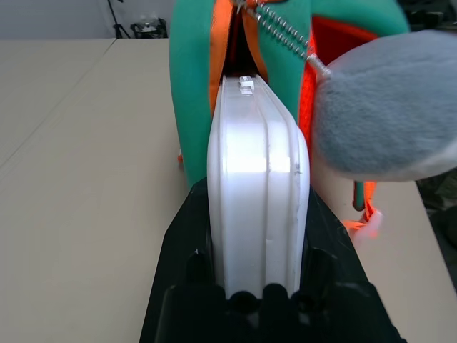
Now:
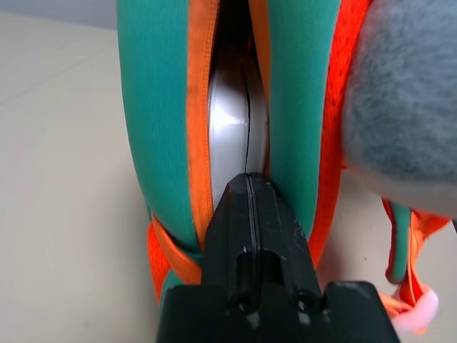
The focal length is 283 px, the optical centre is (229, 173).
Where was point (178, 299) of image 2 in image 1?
on the gripper
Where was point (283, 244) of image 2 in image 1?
on the gripper
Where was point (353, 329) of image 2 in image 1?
on the gripper
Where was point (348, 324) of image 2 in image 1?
on the gripper
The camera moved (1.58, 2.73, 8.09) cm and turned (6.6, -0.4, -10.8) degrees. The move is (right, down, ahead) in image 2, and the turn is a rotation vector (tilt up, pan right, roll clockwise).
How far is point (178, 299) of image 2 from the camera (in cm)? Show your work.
Same point in image 1: it moves with the camera, so can't triangulate
Depth by eye: about 6.0 cm
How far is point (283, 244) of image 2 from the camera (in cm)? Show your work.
Same point in image 1: it moves with the camera, so can't triangulate
Depth by eye: about 7.8 cm
